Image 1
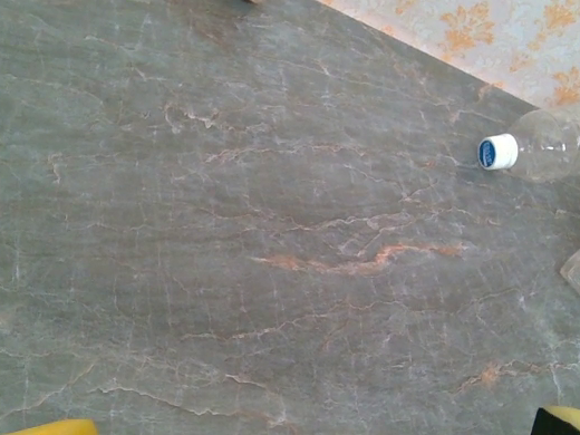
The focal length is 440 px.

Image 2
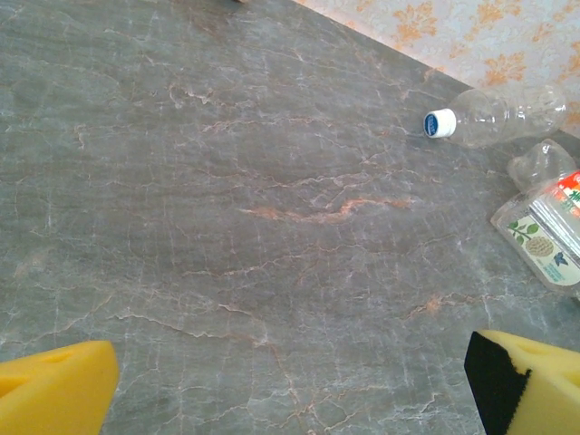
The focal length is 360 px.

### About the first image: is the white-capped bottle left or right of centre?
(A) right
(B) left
(A) right

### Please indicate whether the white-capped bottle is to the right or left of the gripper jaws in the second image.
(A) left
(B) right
(B) right

